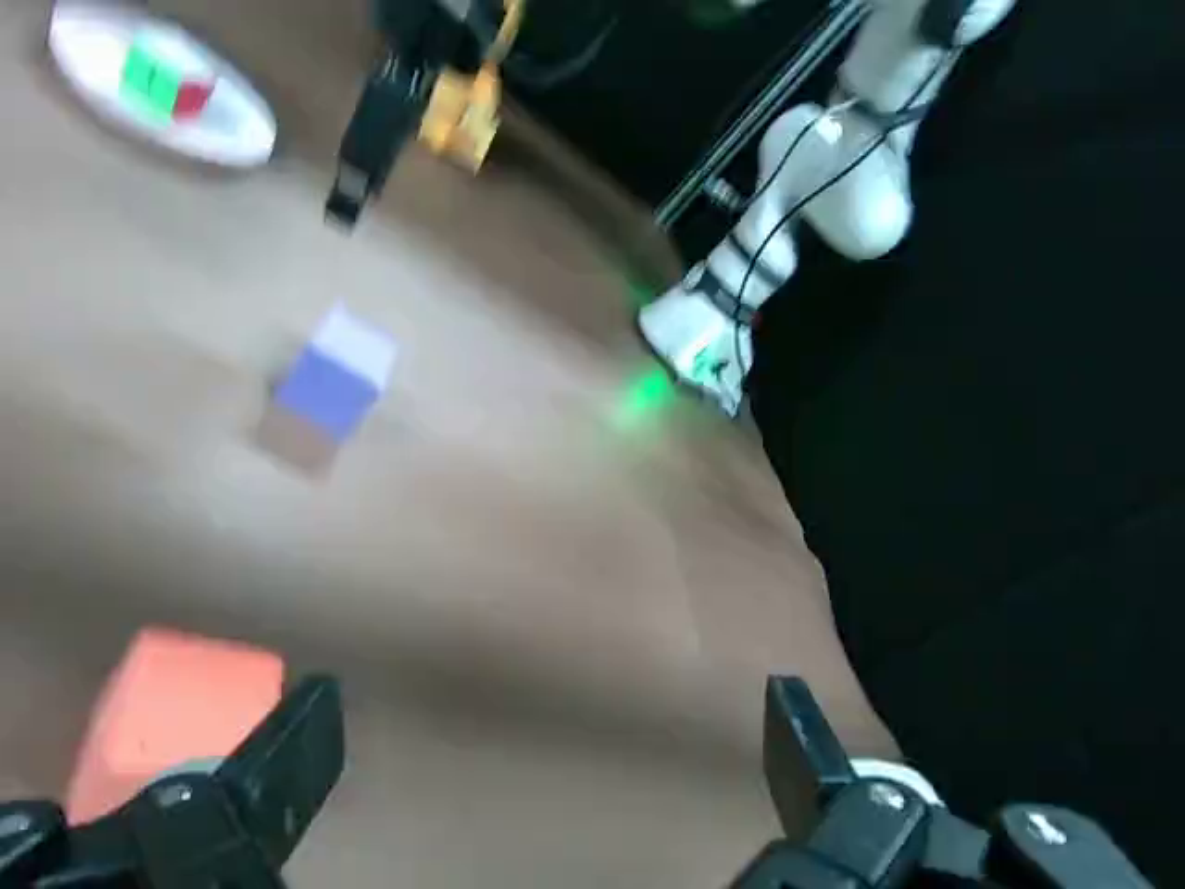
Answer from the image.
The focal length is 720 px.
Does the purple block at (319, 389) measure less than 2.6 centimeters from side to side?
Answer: no
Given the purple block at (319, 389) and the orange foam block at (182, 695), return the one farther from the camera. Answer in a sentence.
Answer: The purple block lies farther out.
